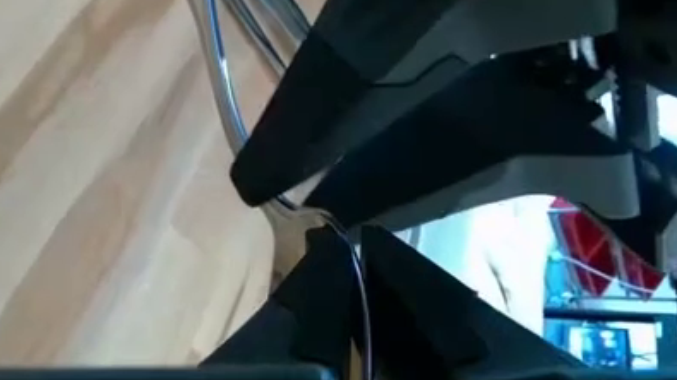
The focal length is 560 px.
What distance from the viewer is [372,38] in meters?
0.108

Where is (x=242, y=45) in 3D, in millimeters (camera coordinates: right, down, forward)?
(-55, -82, 309)

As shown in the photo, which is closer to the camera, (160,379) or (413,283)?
(160,379)

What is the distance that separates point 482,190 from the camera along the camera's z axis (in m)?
0.133

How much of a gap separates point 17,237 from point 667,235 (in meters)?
0.207

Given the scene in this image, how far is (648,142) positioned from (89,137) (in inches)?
7.75

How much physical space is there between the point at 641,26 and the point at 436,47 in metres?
0.052

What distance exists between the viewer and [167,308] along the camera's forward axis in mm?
251

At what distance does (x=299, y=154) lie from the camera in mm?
111

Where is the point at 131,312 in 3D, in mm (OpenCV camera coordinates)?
(-88, 52, 233)

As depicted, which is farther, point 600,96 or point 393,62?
point 600,96

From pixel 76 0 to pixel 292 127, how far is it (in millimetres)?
157

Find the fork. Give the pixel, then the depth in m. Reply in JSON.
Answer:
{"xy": [209, 4], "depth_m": 0.287}

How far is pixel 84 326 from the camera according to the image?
21.4 cm

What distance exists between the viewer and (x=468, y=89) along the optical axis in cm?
14.6

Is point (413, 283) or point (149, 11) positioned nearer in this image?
point (413, 283)

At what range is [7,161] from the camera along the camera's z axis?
0.190 metres

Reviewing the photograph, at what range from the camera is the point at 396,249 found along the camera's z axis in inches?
3.67
